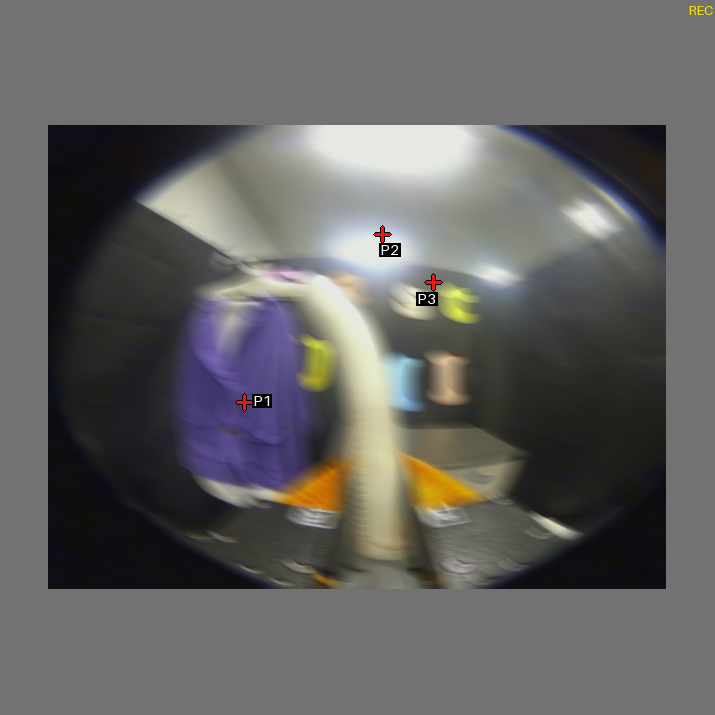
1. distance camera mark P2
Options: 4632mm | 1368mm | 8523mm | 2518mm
2518mm
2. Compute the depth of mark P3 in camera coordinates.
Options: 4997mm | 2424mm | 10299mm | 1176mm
1176mm
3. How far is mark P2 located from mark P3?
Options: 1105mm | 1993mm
1993mm
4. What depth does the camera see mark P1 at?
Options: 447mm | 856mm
447mm
